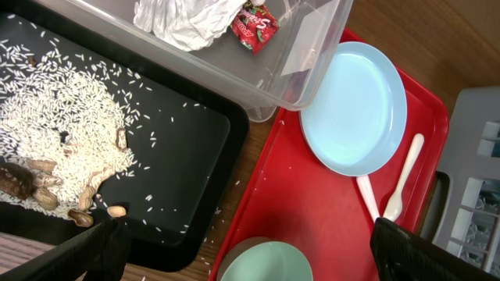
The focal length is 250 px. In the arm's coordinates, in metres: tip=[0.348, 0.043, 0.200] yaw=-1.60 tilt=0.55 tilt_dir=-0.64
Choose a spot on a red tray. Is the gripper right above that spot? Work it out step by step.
Red tray: pixel (302, 209)
Where the gripper would land: (189, 167)
Error right in the picture: about 0.152 m
Error up in the picture: about -0.062 m
Picture right, in the arm's axes = (cos(yaw), sin(yaw)) = (cos(-1.60), sin(-1.60)) = (-0.029, -1.000)
Picture up, in the arm's axes = (-sin(yaw), cos(yaw)) = (1.000, -0.029)
Move = error right * picture right + error up * picture up = 0.152 * (-0.029, -1.000) + (-0.062) * (1.000, -0.029) = (-0.066, -0.150) m
New position = tip + move = (0.348, 0.043) + (-0.066, -0.150) = (0.282, -0.107) m
Distance to move = sqrt((-0.066)^2 + (-0.150)^2) = 0.164 m
Lined up (within 0.02 m)? 0.164 >= 0.02, so no
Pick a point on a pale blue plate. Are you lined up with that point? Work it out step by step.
Pale blue plate: pixel (353, 119)
Where the gripper would land: (189, 167)
Error right in the picture: about 0.232 m
Error up in the picture: about 0.064 m
Picture right, in the arm's axes = (cos(yaw), sin(yaw)) = (cos(-1.60), sin(-1.60)) = (-0.029, -1.000)
Picture up, in the arm's axes = (-sin(yaw), cos(yaw)) = (1.000, -0.029)
Move = error right * picture right + error up * picture up = 0.232 * (-0.029, -1.000) + 0.064 * (1.000, -0.029) = (0.057, -0.234) m
New position = tip + move = (0.348, 0.043) + (0.057, -0.234) = (0.405, -0.191) m
Distance to move = sqrt(0.057^2 + (-0.234)^2) = 0.241 m
Lined up (within 0.02 m)? 0.241 >= 0.02, so no
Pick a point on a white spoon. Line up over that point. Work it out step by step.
White spoon: pixel (394, 205)
Where the gripper would land: (189, 167)
Error right in the picture: about 0.314 m
Error up in the picture: about -0.068 m
Picture right, in the arm's axes = (cos(yaw), sin(yaw)) = (cos(-1.60), sin(-1.60)) = (-0.029, -1.000)
Picture up, in the arm's axes = (-sin(yaw), cos(yaw)) = (1.000, -0.029)
Move = error right * picture right + error up * picture up = 0.314 * (-0.029, -1.000) + (-0.068) * (1.000, -0.029) = (-0.077, -0.312) m
New position = tip + move = (0.348, 0.043) + (-0.077, -0.312) = (0.271, -0.269) m
Distance to move = sqrt((-0.077)^2 + (-0.312)^2) = 0.321 m
Lined up before the move (within 0.02 m)? 0.321 >= 0.02, so no
